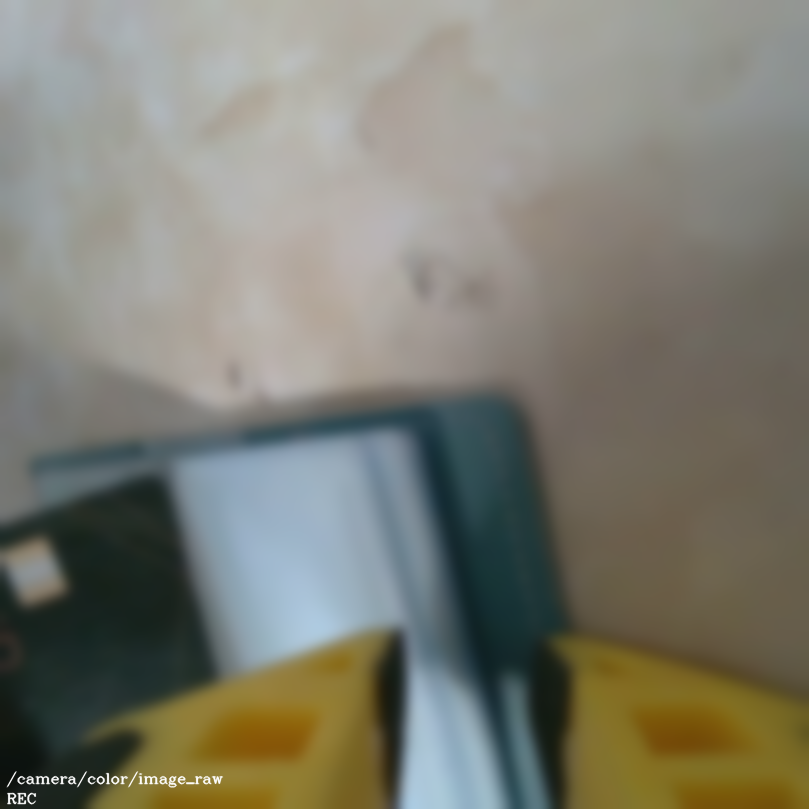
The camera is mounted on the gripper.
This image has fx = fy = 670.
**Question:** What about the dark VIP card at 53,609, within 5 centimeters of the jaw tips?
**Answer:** no

